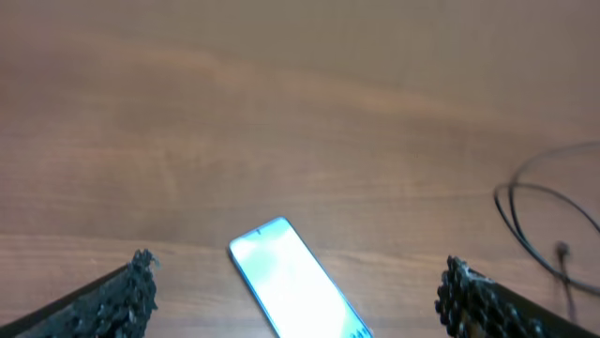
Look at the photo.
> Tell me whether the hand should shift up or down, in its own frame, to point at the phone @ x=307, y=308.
Down
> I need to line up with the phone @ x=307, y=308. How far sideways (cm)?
0.6 cm right
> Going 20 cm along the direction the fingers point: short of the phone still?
No
